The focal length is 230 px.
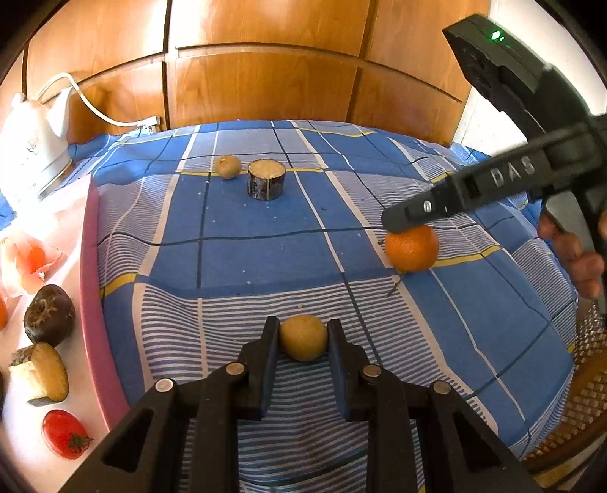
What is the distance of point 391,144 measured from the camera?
0.350m

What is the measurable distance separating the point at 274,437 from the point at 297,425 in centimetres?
1.2

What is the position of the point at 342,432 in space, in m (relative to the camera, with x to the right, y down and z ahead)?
(0.018, 0.075, 0.084)

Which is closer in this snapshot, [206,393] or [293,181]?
[206,393]

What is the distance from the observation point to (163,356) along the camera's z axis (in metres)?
0.088

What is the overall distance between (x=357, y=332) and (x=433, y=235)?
0.087m

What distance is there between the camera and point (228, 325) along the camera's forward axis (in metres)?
0.119

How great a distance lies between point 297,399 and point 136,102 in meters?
0.519

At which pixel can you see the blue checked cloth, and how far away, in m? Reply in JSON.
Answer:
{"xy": [266, 250], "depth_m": 0.162}

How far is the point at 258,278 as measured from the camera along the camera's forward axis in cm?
14.5

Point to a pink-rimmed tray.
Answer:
[91,288]

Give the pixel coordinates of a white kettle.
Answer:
(32, 140)

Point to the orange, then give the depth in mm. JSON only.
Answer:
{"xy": [412, 248], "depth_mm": 145}

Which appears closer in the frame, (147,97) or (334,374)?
(334,374)

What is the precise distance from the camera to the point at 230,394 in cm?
6.5

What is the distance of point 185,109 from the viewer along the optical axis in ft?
1.092

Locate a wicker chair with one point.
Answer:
(584, 387)

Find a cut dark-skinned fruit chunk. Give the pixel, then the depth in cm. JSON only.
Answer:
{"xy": [266, 179], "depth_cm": 18.8}

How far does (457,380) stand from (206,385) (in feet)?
0.446

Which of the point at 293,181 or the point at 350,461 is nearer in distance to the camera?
the point at 350,461

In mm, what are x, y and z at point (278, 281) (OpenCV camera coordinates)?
(-14, 11, 146)

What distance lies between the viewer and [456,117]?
472mm

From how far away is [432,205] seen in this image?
11.2 cm
